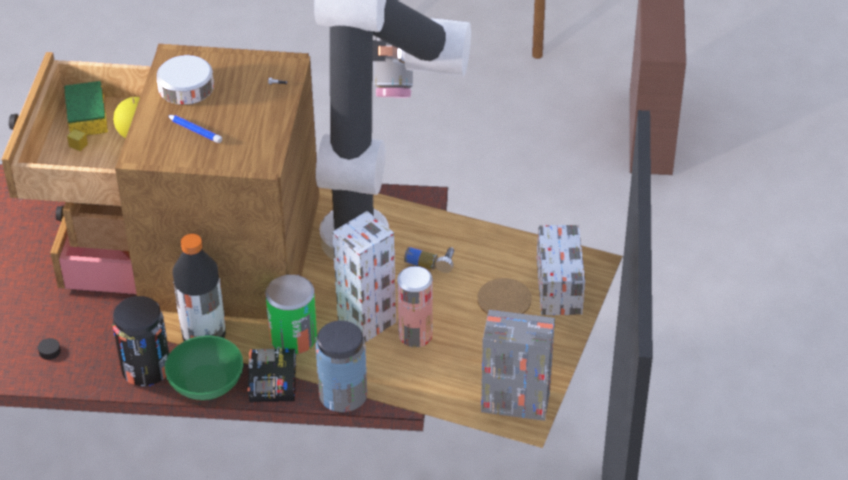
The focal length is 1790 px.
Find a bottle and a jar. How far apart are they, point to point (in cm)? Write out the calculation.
Bottle: pixel (198, 291), depth ≈ 270.9 cm
Jar: pixel (141, 340), depth ≈ 267.2 cm
Gap in the image plane ≈ 10.8 cm
Depth gap = 270.9 − 267.2 = 3.7 cm
Distance = √(gap in the image plane² + depth gap²) = √(10.8² + 3.7²) = 11.4 cm
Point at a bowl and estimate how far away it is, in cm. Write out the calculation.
Location: (204, 367)
Edges: (165, 368), (241, 368)
Size in pixels = 241 − 165 = 76 px
Physical size ≈ 11.5 cm
Depth = focal length × physical size ÷ size in pixels = 1790 × 11.5 ÷ 76 = 270.9 cm
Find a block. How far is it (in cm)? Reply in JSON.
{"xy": [77, 140], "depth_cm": 280.3}
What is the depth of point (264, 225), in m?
2.70
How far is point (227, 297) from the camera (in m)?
2.82
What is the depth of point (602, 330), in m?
3.86
